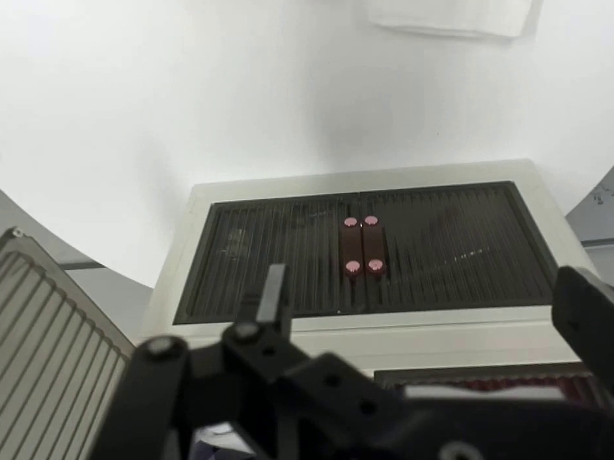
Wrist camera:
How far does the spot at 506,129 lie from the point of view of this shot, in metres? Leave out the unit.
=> 0.601
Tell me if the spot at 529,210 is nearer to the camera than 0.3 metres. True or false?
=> False
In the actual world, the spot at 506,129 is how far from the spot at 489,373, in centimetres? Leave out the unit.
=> 33.5
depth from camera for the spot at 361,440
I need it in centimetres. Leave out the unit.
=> 7.9
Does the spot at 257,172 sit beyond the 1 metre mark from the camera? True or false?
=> False
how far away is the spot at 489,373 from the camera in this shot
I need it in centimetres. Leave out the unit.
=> 40.5
